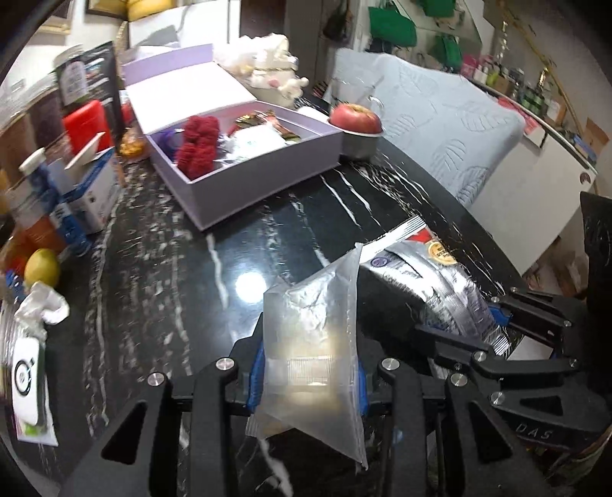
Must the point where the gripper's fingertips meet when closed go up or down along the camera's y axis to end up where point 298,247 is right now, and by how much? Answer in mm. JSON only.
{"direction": "up", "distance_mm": 45}

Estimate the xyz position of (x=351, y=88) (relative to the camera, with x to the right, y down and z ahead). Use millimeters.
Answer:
(85, -307, 337)

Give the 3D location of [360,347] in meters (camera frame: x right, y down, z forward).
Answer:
(0.022, 0.035, 0.087)

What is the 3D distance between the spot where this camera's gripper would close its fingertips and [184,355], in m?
0.101

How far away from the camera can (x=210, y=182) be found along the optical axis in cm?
20.0

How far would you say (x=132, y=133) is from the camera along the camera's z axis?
12.18 inches

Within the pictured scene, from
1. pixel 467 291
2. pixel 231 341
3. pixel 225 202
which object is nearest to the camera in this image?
pixel 467 291

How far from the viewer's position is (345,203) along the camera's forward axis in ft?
0.893

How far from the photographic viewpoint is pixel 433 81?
1.321 feet

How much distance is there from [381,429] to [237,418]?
100mm

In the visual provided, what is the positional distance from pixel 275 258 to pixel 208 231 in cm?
8.0

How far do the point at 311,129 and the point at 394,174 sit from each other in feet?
0.482

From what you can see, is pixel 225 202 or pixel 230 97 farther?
pixel 230 97

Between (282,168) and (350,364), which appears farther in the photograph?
(282,168)

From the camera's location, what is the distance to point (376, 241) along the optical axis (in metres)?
0.160

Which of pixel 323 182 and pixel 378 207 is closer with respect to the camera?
pixel 378 207

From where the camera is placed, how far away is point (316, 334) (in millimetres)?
82

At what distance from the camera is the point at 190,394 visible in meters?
0.064

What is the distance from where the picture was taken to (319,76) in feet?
7.531

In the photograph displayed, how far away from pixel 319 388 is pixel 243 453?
0.101 meters

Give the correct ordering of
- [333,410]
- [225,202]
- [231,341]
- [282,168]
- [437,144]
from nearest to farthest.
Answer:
[333,410]
[231,341]
[225,202]
[282,168]
[437,144]

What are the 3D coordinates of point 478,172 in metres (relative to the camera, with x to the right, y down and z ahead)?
(0.357, -0.176, 0.361)

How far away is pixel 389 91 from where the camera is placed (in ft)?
1.582

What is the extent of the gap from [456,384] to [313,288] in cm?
6.7

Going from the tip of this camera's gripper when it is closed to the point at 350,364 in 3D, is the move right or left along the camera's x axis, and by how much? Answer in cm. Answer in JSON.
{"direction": "right", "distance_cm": 1.7}

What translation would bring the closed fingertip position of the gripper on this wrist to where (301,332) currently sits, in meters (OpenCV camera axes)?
(-0.001, -0.008, -0.048)

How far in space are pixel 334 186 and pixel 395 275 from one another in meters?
0.189
